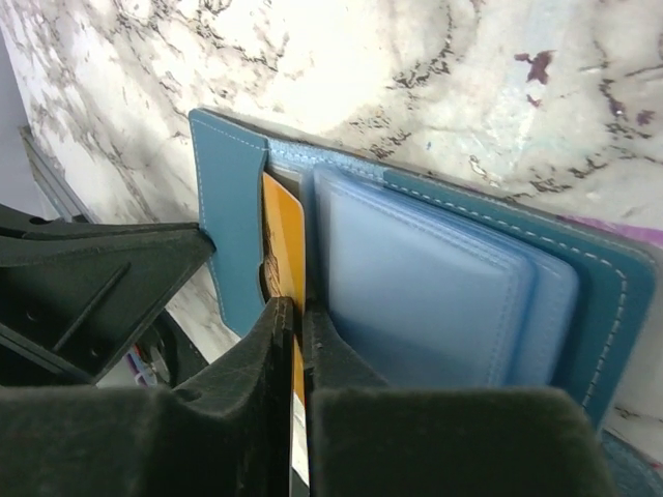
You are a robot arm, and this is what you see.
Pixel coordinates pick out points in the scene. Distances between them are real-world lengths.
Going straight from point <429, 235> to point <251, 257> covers 3.5 inches.
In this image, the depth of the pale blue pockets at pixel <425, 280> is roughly 3.9 inches.
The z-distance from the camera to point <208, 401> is 2.6 inches.
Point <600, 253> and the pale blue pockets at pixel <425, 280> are 1.3 inches apart.
